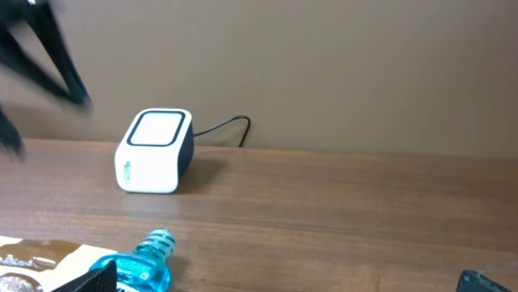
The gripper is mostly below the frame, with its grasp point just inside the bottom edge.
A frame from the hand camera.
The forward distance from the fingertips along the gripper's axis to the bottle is 6 in.
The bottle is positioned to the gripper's left.
